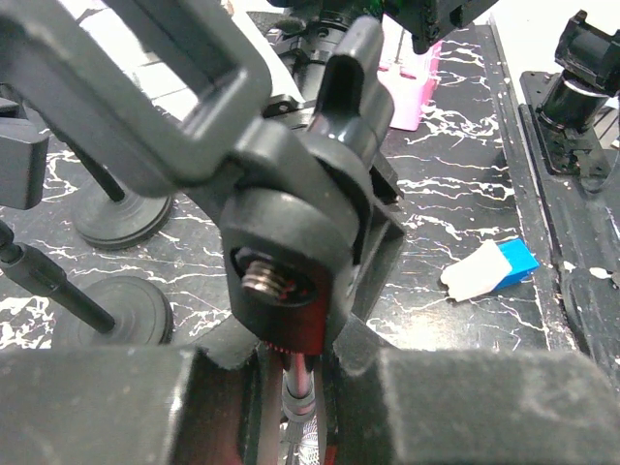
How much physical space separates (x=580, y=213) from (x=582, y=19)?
0.206 meters

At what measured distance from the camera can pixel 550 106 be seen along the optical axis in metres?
0.484

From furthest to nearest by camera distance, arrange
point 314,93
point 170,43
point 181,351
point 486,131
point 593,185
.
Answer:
1. point 486,131
2. point 593,185
3. point 314,93
4. point 170,43
5. point 181,351

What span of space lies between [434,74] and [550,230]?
243mm

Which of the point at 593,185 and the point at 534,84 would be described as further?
the point at 534,84

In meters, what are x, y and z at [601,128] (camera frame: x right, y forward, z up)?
(0.398, 0.500, 0.143)

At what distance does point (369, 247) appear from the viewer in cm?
18.5

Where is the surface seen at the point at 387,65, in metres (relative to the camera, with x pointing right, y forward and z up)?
(0.105, 0.464, 0.209)

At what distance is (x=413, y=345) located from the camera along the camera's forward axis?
34.9cm

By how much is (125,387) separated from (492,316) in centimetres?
39.1

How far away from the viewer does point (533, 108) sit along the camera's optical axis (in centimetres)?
51.1

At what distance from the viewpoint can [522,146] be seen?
0.483 meters

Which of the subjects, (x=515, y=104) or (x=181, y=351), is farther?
(x=515, y=104)

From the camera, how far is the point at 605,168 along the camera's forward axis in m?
0.454

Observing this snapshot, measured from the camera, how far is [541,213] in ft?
1.405

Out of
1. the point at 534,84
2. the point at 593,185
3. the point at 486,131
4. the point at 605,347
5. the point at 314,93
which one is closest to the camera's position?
the point at 314,93

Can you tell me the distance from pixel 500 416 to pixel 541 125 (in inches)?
22.59

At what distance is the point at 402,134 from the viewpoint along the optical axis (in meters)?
0.498

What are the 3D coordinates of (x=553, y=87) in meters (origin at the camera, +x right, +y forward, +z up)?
(0.319, 0.476, 0.188)

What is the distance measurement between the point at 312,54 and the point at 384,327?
0.854 feet

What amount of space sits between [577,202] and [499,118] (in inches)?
6.03

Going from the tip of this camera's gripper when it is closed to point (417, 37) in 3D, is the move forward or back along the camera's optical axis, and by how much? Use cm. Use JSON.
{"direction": "forward", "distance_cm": 6.2}

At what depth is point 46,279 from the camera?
0.830 ft

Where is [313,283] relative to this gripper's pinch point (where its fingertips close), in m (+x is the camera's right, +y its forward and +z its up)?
(0.003, -0.094, 0.011)

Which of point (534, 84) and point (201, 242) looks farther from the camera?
point (534, 84)

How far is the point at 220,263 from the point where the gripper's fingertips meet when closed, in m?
0.265

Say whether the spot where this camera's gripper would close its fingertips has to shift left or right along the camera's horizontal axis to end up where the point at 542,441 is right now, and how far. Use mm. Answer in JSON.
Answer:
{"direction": "right", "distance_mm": 21}
